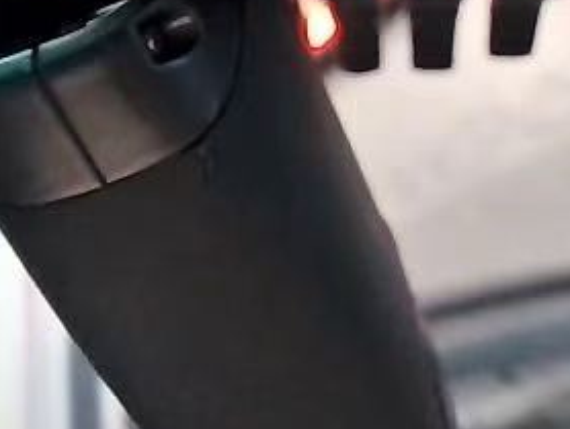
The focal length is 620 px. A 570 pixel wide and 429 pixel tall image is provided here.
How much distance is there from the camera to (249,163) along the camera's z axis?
0.221 feet

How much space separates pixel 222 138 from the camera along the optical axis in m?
0.066

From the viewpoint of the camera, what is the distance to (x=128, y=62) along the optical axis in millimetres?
61

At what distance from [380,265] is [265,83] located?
0.095 ft

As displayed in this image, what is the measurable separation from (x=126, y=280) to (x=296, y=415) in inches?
1.22

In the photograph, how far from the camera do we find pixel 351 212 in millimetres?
76

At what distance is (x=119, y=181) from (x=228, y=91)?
0.014 m

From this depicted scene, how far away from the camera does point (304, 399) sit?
3.31 inches

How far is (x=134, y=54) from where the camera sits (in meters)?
0.061

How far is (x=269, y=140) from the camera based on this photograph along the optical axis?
0.068 meters

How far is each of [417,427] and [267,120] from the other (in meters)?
0.051

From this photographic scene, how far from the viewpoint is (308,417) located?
86mm

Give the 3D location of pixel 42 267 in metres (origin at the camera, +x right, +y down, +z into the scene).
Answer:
(-0.025, 0.005, 0.068)

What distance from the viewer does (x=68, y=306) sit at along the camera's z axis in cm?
7.1

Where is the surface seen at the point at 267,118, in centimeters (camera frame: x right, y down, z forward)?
(-0.2, -1.1, 6.8)

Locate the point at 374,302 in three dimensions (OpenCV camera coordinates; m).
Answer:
(0.011, 0.011, 0.080)
